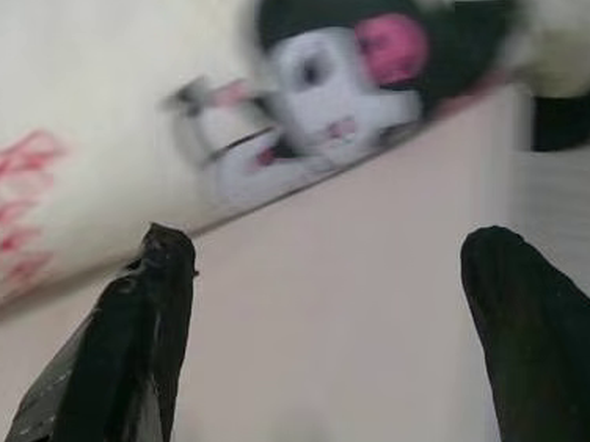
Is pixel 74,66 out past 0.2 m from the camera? Yes.
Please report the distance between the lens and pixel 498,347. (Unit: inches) Around 3.8 in.
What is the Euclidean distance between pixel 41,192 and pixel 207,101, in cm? Around 9.8 cm.
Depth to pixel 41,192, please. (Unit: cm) Around 31.2 cm.
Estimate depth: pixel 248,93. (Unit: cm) Around 34.5 cm.
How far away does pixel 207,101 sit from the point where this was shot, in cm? Around 33.8 cm.
